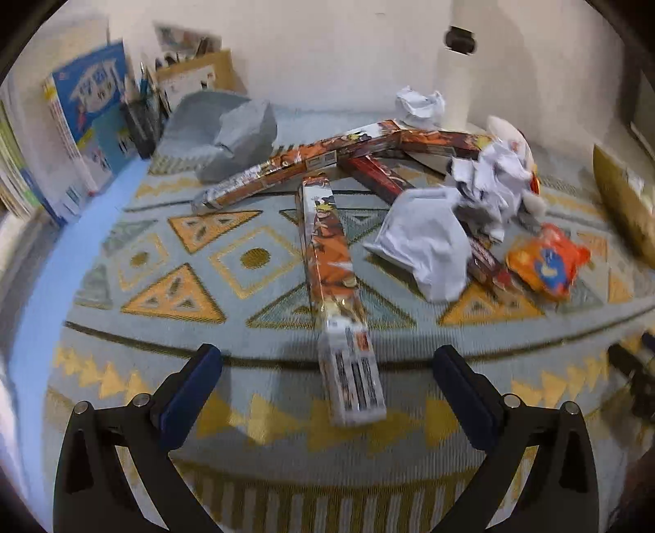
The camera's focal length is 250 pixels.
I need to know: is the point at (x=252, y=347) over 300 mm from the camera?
No
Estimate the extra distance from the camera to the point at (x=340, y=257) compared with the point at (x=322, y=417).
29 mm
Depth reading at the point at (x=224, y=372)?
121 mm
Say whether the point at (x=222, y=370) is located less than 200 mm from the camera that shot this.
Yes
